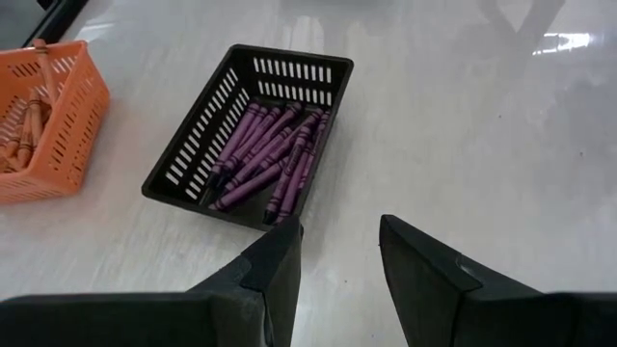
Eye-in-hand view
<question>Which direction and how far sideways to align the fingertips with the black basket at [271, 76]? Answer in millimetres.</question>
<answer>left: 49 mm</answer>
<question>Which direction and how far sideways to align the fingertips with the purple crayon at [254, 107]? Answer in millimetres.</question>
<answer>left: 65 mm</answer>
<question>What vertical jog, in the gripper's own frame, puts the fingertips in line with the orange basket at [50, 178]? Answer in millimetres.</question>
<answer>down: 32 mm</answer>
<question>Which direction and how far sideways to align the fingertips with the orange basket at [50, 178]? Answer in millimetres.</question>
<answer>left: 222 mm</answer>
